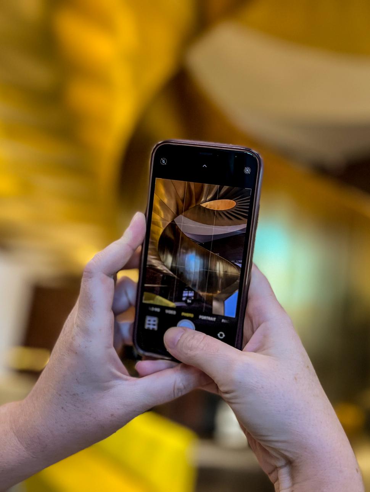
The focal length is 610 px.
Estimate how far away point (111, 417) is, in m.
0.384
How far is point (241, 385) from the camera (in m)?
0.361
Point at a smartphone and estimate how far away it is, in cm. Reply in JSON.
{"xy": [197, 242], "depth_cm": 41.4}
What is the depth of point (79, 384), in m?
0.378
